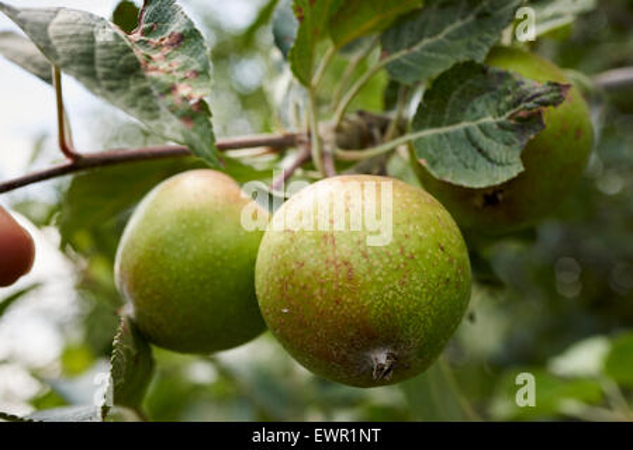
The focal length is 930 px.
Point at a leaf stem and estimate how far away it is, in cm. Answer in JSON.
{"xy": [356, 90], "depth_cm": 35.1}
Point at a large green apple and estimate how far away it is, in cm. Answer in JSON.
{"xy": [362, 280], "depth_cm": 26.9}
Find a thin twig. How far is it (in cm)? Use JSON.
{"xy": [62, 118], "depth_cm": 30.9}
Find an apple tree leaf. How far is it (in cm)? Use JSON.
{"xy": [480, 123], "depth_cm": 31.6}
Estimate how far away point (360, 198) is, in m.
0.280
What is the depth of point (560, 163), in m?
0.326
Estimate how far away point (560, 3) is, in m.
0.379
